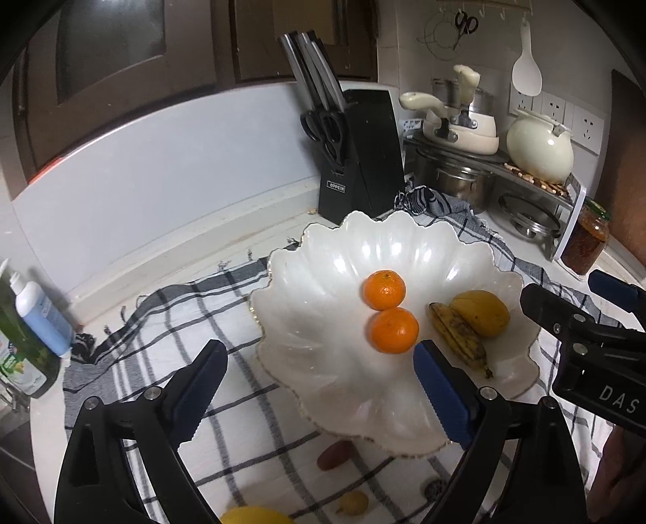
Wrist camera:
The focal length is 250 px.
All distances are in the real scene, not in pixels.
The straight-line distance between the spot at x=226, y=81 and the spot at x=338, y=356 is 45.2 centimeters.
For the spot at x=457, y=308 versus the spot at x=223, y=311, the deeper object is the spot at x=223, y=311.
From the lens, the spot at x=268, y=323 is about 21.6 centimeters away.
